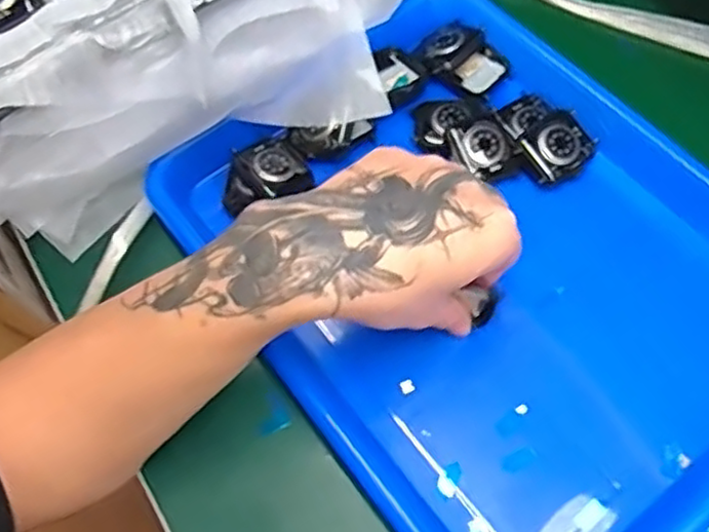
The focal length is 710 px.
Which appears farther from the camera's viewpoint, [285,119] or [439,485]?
[285,119]

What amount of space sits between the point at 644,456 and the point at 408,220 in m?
0.17

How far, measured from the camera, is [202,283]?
0.950 ft

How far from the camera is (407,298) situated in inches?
11.65

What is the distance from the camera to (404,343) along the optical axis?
1.254ft

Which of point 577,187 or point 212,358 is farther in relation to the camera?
point 577,187

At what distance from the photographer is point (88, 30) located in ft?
1.10

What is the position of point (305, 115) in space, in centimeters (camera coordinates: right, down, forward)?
(-2.9, -8.9, 41.7)

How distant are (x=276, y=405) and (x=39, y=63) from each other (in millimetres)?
202

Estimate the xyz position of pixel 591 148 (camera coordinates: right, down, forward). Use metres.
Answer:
(0.141, -0.070, 0.416)

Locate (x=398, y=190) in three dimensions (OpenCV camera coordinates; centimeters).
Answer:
(1.9, -3.2, 30.3)

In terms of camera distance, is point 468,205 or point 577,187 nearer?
point 468,205

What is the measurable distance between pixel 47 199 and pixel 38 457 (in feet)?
0.48

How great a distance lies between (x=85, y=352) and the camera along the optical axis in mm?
315

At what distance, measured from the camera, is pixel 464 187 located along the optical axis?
0.31 m

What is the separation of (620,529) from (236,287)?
21.2cm

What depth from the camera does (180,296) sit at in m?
0.30

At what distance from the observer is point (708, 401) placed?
35.5 centimetres

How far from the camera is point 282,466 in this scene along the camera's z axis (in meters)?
0.37

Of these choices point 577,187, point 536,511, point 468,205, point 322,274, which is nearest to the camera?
point 322,274

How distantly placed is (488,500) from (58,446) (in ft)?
0.66

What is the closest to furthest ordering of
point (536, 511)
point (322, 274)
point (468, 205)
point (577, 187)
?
point (322, 274), point (468, 205), point (536, 511), point (577, 187)

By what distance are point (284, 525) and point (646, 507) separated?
0.17 m
